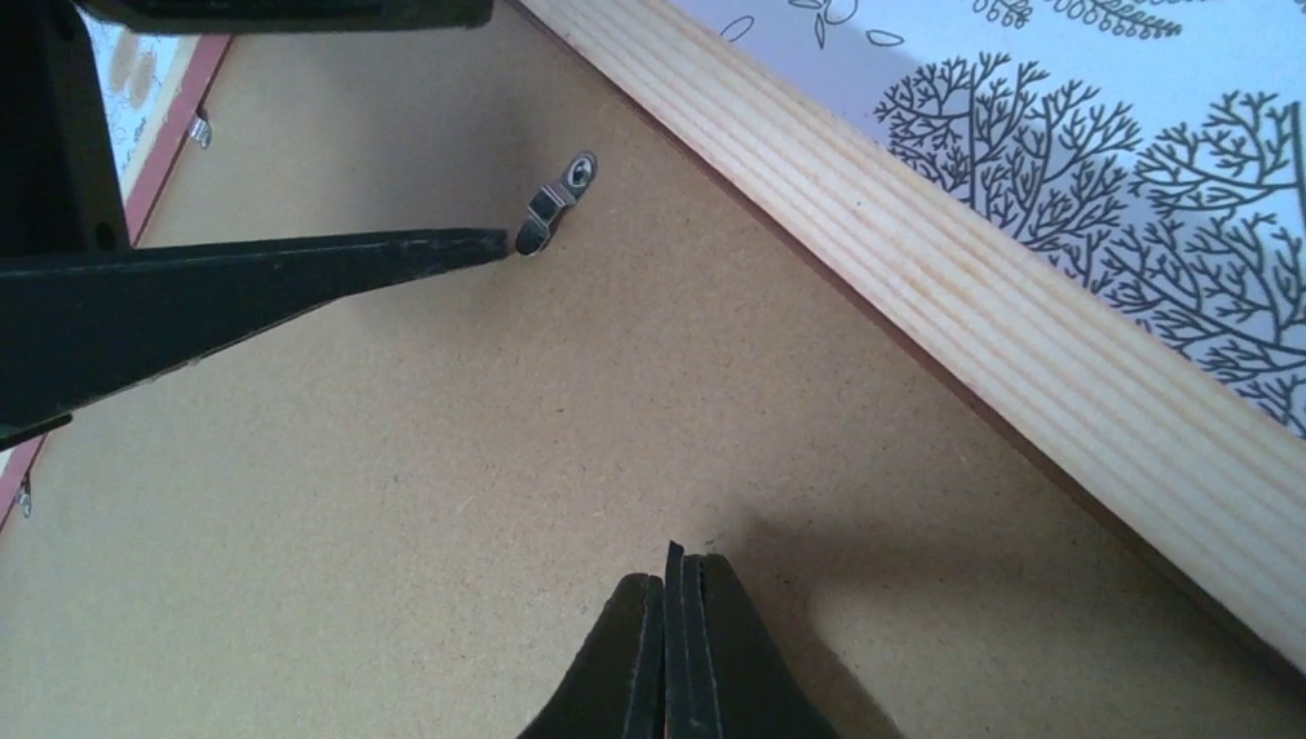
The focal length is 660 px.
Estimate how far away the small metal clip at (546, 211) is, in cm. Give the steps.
Real size ≈ 2.4 cm
Opposite edges: (517, 251), (589, 153)
Size in the image = √((589 − 517)² + (251 − 153)²) = 122 px
Depth = focal length × real size ÷ size in the image = 660 × 2.4 ÷ 122 = 13.0 cm
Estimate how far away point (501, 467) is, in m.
0.127
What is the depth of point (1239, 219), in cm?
7.7
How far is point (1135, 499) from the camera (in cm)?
6.9
